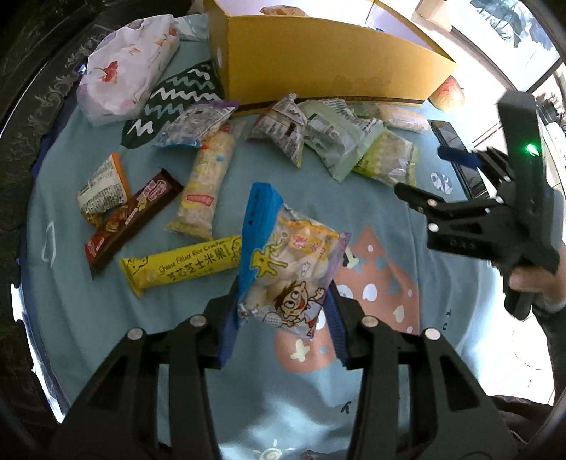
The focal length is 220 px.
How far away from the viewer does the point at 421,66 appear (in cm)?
18.8

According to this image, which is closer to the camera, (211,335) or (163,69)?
(211,335)

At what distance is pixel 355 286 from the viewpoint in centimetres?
18.4

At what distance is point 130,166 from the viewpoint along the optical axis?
180 millimetres

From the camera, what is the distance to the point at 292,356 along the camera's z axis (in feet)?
0.521

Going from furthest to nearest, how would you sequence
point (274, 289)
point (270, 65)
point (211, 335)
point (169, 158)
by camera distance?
1. point (169, 158)
2. point (270, 65)
3. point (274, 289)
4. point (211, 335)

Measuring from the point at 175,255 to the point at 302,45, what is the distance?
0.690 feet

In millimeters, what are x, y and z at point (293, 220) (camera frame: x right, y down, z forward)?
(6, -3, 108)

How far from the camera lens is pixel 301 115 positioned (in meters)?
0.182

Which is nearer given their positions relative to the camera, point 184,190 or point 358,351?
point 358,351

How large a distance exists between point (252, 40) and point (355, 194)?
0.572 ft

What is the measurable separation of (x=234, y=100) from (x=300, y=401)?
294 millimetres

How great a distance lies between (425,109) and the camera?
0.284 metres

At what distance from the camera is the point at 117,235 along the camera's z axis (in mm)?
152

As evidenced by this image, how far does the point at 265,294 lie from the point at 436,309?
0.217 m

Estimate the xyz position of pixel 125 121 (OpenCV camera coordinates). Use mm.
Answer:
(-191, -128, 192)

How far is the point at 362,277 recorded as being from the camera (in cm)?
18.7

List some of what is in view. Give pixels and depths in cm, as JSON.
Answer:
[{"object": "blue cloth", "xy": [106, 311], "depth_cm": 13.9}]
